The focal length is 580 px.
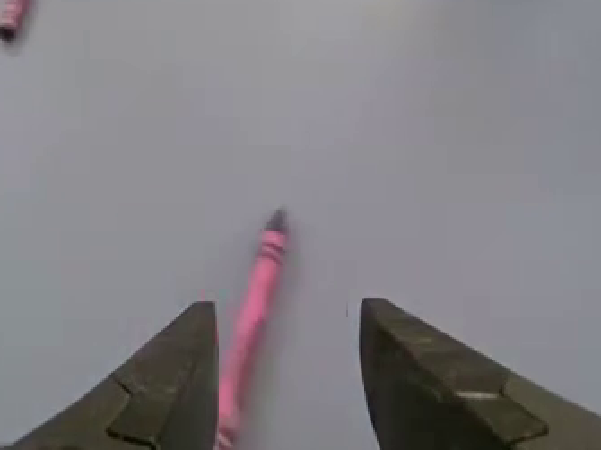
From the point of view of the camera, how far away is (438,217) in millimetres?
213

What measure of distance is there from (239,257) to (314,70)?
0.109 metres

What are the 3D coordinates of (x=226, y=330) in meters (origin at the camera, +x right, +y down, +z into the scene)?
(-0.023, 0.032, 0.177)

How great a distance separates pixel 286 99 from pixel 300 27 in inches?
2.22

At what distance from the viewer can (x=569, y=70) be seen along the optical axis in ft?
0.900

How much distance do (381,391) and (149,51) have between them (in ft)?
0.734

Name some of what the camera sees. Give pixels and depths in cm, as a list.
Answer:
- magenta crayon [248,332]: 17.1 cm

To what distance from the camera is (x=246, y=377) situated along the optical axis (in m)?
0.165

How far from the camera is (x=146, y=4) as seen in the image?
29.8 centimetres

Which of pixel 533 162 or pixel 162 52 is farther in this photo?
pixel 162 52

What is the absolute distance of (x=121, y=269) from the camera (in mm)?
190

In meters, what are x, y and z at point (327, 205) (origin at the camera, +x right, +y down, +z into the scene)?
(0.009, -0.007, 0.214)

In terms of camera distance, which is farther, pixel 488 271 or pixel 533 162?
pixel 533 162

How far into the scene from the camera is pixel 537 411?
6.9 centimetres

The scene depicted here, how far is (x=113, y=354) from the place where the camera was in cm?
17.0

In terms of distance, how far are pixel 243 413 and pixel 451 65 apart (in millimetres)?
186

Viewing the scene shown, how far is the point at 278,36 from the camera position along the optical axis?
0.283 metres

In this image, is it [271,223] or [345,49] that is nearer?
[271,223]
